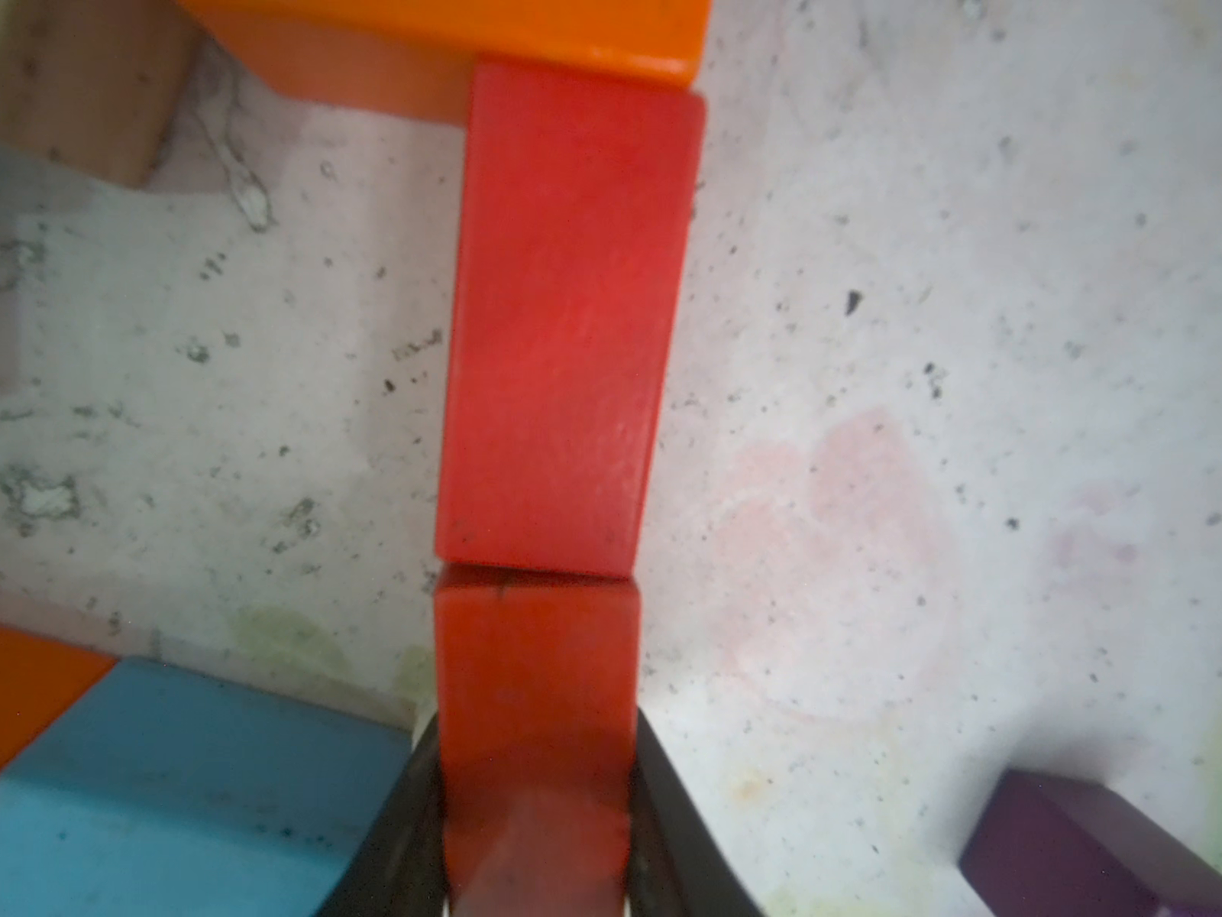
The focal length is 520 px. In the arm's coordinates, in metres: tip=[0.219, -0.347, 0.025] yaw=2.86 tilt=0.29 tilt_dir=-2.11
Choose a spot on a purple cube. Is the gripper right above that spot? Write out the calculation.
Purple cube: pixel (1064, 851)
Going straight down, the gripper lands at: (538, 738)
Offset right in the picture ≈ 0.110 m
Offset up in the picture ≈ -0.032 m
Picture right, in the arm's axes = (cos(yaw), sin(yaw)) = (cos(2.86), sin(2.86)) = (-0.961, 0.278)
Picture up, in the arm's axes = (-sin(yaw), cos(yaw)) = (-0.278, -0.961)
Move = offset right * picture right + offset up * picture up = 0.110 * (-0.961, 0.278) + (-0.032) * (-0.278, -0.961) = (-0.097, 0.061) m
New position = tip + move = (0.219, -0.347) + (-0.097, 0.061) = (0.122, -0.286) m
Distance to move = sqrt((-0.097)^2 + 0.061^2) = 0.115 m
Lined up (within 0.02 m)? 0.115 >= 0.02, so no
